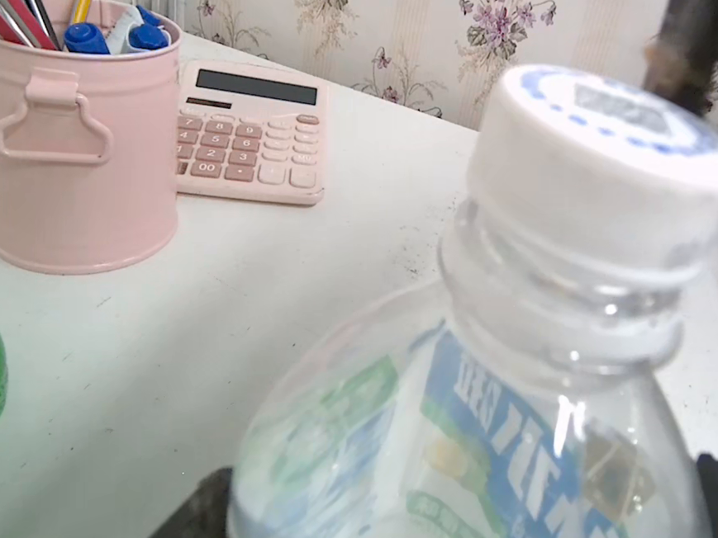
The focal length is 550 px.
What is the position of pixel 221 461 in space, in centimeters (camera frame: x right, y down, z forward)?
(-5.2, 7.1, 25.8)

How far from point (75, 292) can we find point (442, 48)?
473mm

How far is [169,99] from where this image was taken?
31.9 centimetres

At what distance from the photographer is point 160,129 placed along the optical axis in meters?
0.32

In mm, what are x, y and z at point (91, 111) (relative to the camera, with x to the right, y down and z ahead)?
(-122, -72, 285)

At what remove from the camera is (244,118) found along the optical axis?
0.47 m

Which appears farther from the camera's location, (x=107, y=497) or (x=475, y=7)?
(x=475, y=7)

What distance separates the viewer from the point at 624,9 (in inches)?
21.37

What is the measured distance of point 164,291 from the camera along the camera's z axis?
33.3 centimetres

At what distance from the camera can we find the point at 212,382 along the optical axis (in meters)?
0.29

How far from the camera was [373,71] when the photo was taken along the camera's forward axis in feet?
2.25

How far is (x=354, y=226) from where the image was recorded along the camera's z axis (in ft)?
1.35

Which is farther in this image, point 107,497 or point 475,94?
point 475,94

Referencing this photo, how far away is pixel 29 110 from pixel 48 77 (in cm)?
1.9

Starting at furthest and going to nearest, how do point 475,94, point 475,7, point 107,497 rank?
point 475,94, point 475,7, point 107,497

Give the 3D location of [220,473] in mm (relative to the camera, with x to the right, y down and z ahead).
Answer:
(-21, 31, 105)

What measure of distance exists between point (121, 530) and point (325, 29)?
0.58 meters

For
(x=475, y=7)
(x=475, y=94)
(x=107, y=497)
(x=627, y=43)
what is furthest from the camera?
(x=475, y=94)

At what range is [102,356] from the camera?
0.965ft

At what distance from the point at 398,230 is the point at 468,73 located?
317mm

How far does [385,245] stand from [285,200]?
78 millimetres

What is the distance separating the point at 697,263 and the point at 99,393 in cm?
26.1
